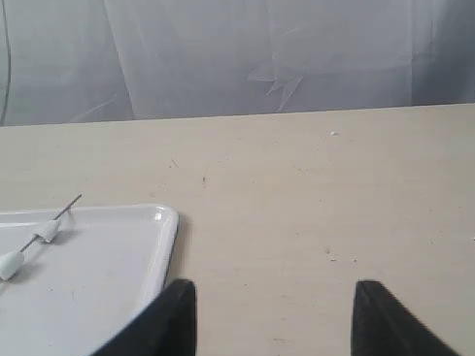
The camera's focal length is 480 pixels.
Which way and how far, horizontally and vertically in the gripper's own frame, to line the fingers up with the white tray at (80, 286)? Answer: Left: 15.5 cm, down: 13.8 cm.
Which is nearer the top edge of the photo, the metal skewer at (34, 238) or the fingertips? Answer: The metal skewer at (34, 238).
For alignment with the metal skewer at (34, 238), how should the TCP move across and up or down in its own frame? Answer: Left: 22.1 cm, down: 12.8 cm.
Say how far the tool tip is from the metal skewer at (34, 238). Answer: 39.4 cm.
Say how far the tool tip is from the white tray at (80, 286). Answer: 31.3 cm.
